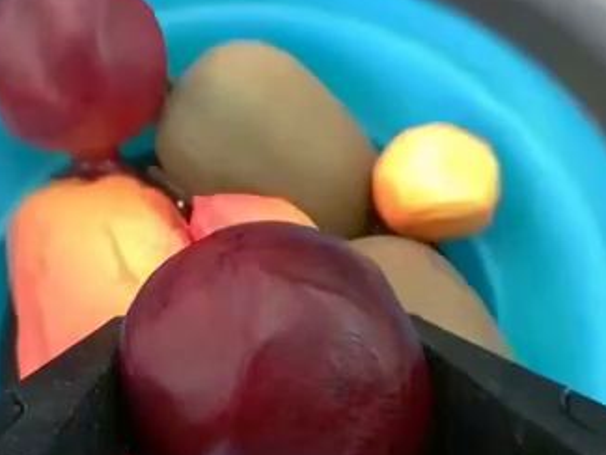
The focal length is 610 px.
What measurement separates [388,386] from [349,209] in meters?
0.08

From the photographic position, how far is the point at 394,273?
5.55 inches

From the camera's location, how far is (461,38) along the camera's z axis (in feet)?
0.54

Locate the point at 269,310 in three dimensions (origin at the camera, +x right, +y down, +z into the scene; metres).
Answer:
(-0.005, 0.011, 0.081)

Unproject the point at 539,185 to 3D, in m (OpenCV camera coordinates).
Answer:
(0.056, -0.010, 0.157)

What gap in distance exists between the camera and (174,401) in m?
0.08

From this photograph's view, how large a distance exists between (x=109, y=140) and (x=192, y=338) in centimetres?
8.7

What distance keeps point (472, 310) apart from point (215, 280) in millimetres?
76

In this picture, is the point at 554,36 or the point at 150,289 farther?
the point at 554,36

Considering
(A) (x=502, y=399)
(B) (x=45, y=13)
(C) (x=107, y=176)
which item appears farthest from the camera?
(C) (x=107, y=176)

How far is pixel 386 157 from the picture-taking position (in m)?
0.16

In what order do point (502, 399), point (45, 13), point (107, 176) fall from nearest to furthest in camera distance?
point (502, 399) < point (45, 13) < point (107, 176)

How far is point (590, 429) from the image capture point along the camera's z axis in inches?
2.74

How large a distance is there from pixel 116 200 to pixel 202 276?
0.07m

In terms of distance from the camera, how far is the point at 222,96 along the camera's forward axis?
152mm

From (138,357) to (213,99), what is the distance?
8.6cm

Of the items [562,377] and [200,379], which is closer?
[200,379]

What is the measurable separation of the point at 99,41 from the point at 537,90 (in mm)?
105

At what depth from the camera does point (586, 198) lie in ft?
0.49

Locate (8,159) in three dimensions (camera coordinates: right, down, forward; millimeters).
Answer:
(-84, -20, 161)

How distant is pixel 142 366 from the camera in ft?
0.27

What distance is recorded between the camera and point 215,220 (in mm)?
137

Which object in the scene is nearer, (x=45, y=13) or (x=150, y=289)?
(x=150, y=289)
